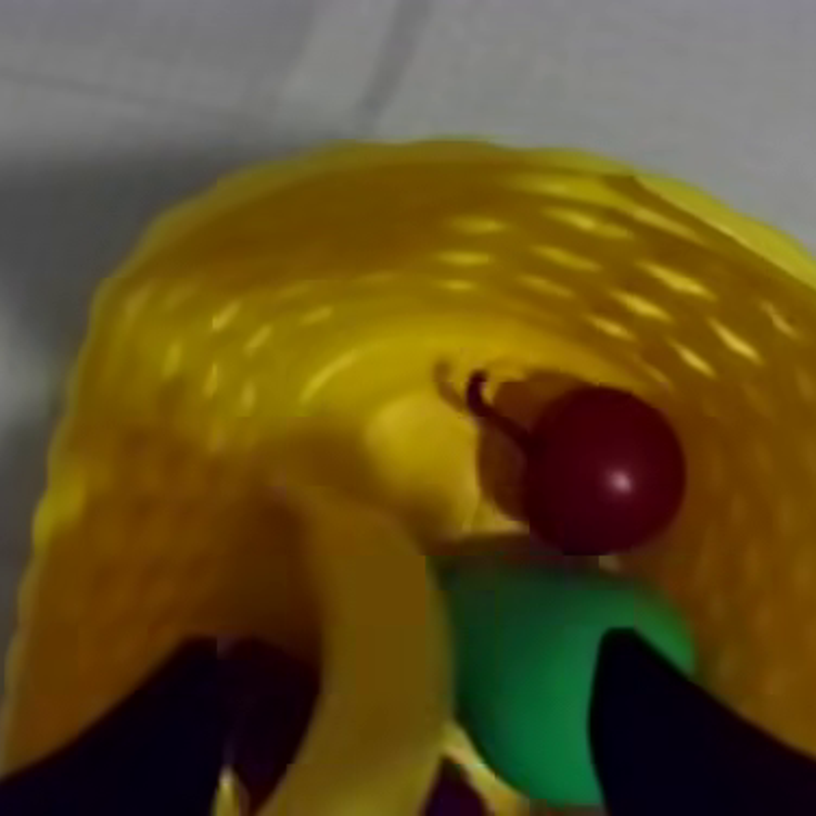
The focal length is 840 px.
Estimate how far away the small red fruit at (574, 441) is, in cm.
25.1
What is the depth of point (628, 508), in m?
0.236
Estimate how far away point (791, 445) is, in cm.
19.9
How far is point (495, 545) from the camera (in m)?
0.253
